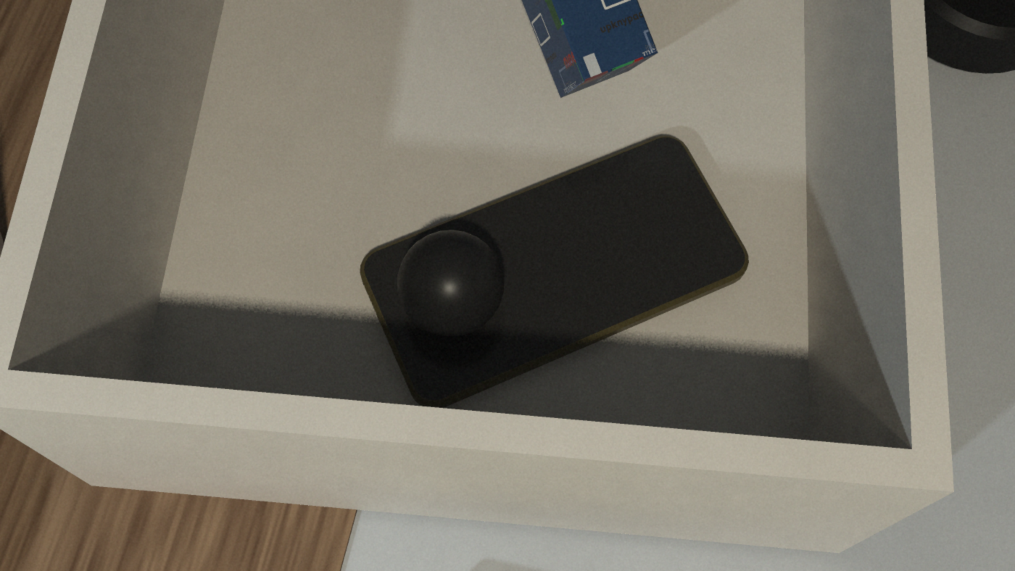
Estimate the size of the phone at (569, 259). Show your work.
Actual span ≈ 15.5 cm
Endpoints: (387, 337), (715, 197)
Span in pixels = √((715 - 387)² + (337 - 197)²) = 357 px
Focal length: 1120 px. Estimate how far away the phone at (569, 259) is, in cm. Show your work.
Depth = focal length × actual span / span in pixels = 1120 × 15.5 / 357 = 48.6 cm
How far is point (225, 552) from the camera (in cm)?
44.2
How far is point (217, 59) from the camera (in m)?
0.523
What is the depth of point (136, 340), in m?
0.455
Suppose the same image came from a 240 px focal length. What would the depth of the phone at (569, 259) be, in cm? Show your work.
Depth = focal length × actual span / span in pixels = 240 × 15.5 / 357 = 10.4 cm
